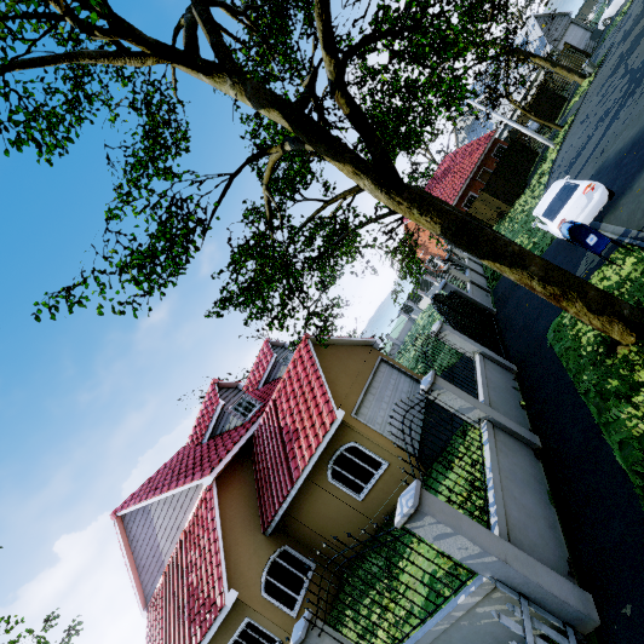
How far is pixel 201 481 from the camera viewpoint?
1535cm

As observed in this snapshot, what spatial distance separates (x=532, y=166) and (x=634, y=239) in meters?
23.8

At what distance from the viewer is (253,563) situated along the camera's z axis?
13.7 meters

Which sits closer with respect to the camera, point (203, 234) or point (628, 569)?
point (628, 569)

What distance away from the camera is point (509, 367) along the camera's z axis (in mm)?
10223

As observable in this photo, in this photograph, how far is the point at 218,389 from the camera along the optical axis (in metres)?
20.2

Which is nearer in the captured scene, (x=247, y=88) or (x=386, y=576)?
(x=247, y=88)

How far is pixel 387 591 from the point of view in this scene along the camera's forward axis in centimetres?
979

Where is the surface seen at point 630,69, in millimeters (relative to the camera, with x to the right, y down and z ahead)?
(14719, -12015, 17861)

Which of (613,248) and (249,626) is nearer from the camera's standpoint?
(613,248)

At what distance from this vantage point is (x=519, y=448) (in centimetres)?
700

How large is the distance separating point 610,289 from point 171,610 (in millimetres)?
19497

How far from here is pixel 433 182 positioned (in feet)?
128

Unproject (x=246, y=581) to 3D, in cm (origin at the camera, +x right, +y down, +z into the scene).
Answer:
(-250, 873, 1307)

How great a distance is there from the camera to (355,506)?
13.5 m

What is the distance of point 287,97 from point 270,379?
57.3 feet

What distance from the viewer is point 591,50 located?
111 feet

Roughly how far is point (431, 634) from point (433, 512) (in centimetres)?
211

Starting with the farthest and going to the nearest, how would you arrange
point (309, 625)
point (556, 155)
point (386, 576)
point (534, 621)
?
1. point (556, 155)
2. point (386, 576)
3. point (309, 625)
4. point (534, 621)

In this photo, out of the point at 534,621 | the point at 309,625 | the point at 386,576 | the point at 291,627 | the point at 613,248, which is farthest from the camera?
the point at 291,627

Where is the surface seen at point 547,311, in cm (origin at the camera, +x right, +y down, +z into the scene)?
(636, -28, 1057)

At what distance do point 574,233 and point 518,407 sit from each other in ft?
13.3

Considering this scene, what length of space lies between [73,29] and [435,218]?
945 centimetres
